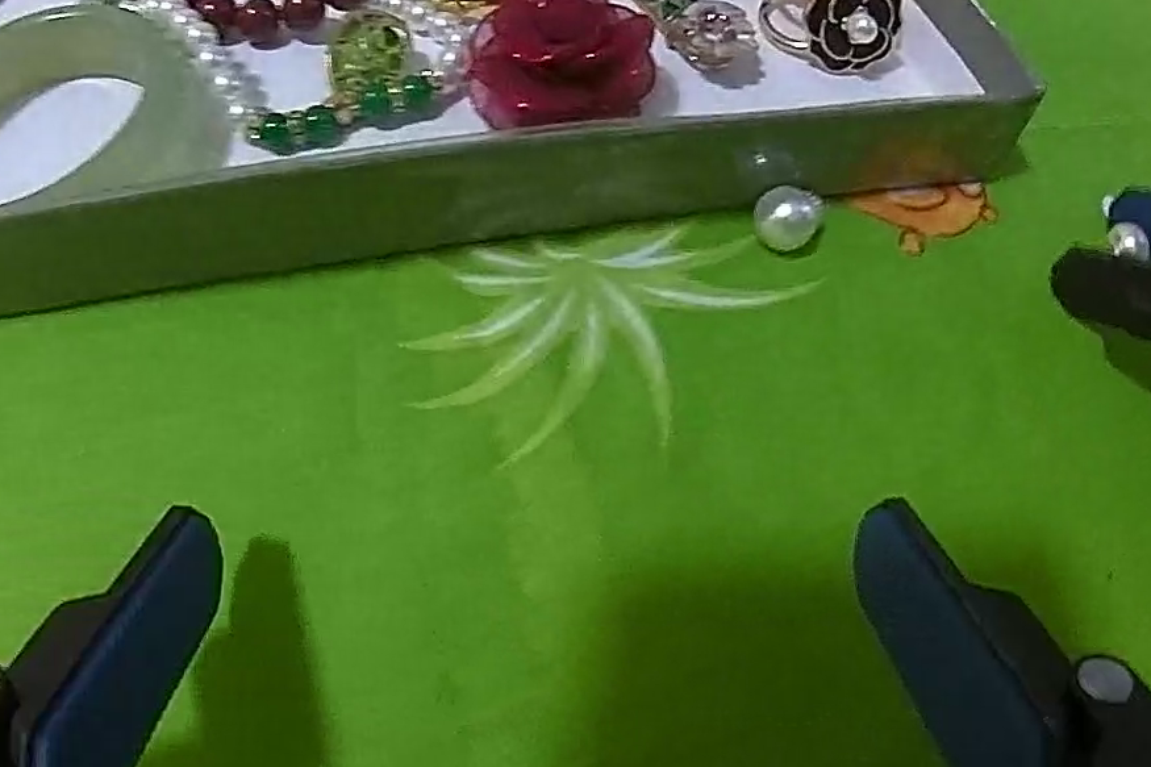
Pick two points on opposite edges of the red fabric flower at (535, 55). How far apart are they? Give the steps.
Physical span ≈ 4.0 cm
Endpoints: (472, 59), (650, 49)
Span in the image = √((650 − 472)² + (59 − 49)²) = 178 px
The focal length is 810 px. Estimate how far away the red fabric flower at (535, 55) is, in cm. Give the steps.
Depth = focal length × physical span / span in the image = 810 × 4.0 / 178 = 18.2 cm
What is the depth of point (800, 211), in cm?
16.5
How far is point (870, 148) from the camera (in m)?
0.168
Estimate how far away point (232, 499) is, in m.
0.129
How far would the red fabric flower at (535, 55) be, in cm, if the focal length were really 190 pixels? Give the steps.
Depth = focal length × physical span / span in the image = 190 × 4.0 / 178 = 4.3 cm
